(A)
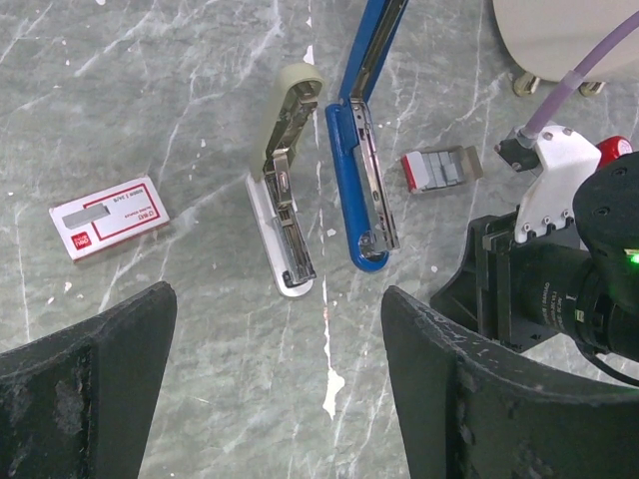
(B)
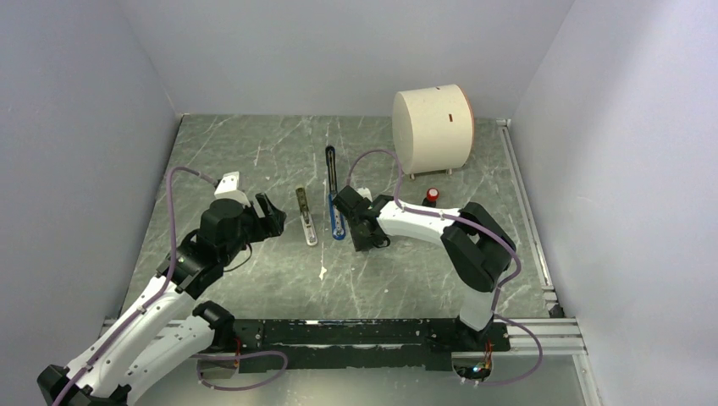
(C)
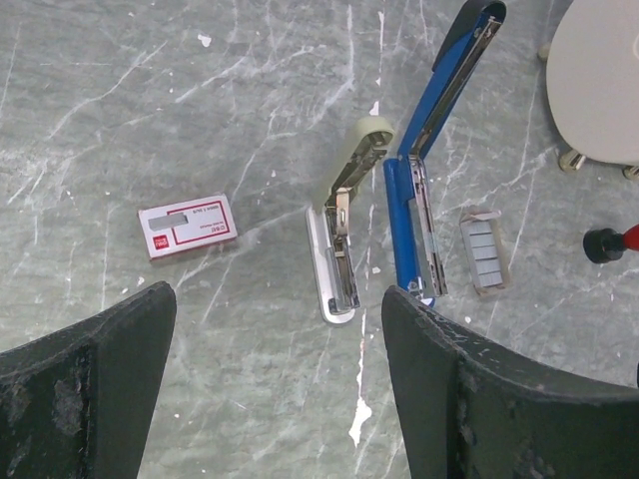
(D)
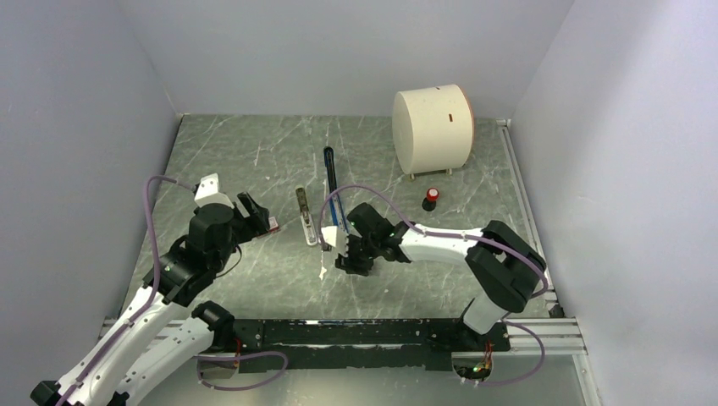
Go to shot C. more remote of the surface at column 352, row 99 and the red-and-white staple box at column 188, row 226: The surface at column 352, row 99
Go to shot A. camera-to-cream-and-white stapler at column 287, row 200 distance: 32.4 cm
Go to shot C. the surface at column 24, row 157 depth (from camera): 30.0 cm
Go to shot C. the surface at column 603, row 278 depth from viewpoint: 53.7 cm
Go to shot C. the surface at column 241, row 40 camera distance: 39.7 cm
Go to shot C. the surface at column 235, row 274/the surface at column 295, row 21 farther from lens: The surface at column 295, row 21
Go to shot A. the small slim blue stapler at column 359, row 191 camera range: 37.5 cm
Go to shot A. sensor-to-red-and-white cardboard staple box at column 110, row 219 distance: 28.2 cm
